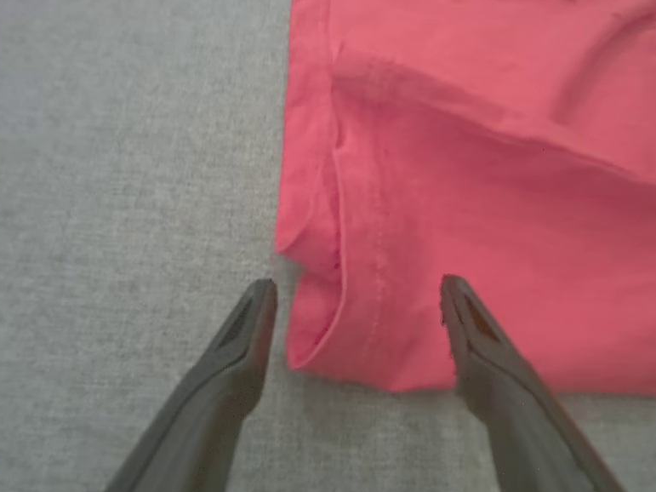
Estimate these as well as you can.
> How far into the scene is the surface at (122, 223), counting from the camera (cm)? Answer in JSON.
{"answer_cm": 12.5}
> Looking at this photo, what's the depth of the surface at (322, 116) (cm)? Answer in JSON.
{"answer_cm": 14.0}
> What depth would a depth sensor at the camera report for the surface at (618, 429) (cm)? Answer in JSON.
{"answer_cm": 11.2}
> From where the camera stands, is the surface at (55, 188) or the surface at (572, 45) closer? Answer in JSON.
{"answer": "surface at (55, 188)"}
